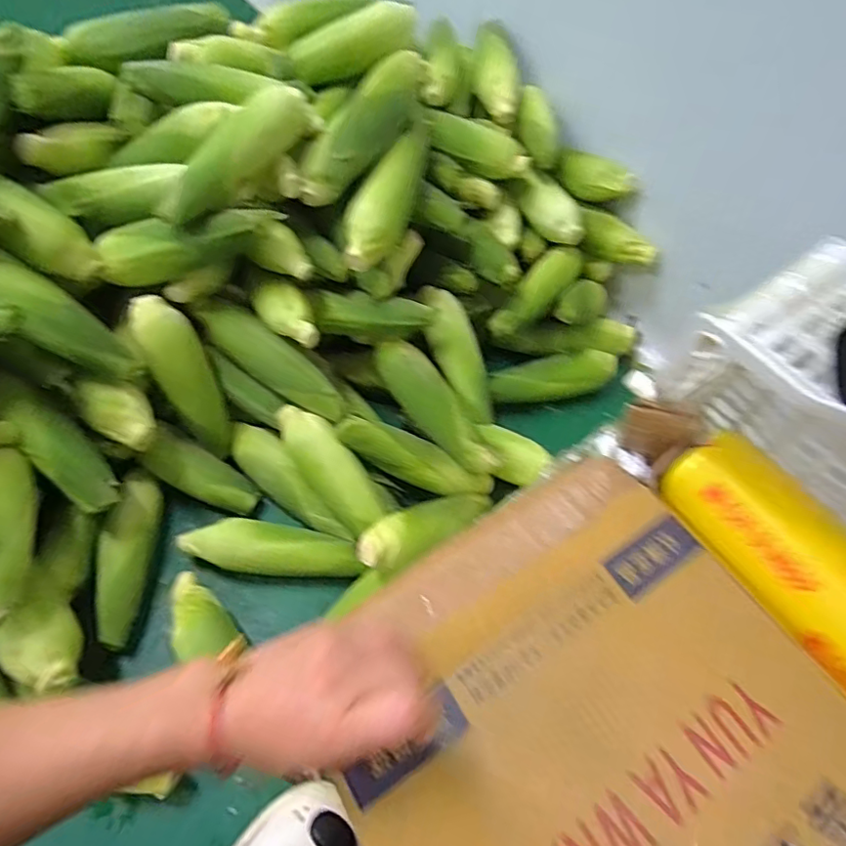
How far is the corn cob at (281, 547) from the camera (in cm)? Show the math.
Edges: (176, 542), (363, 566)
Real size ≈ 23.3 cm
Size in the image = sqrt((363 - 176)^2 + (566 - 542)^2) = 189 px
Focal length ≈ 550 px
Distance = focal length * real size / size in the image = 550 * 23.3 / 189 = 67.8 cm
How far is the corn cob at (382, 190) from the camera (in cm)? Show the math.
Edges: (421, 121), (353, 270)
Real size ≈ 21.3 cm
Size in the image = sqrt((421 - 353)^2 + (270 - 121)^2) = 164 px
Distance = focal length * real size / size in the image = 550 * 21.3 / 164 = 71.4 cm
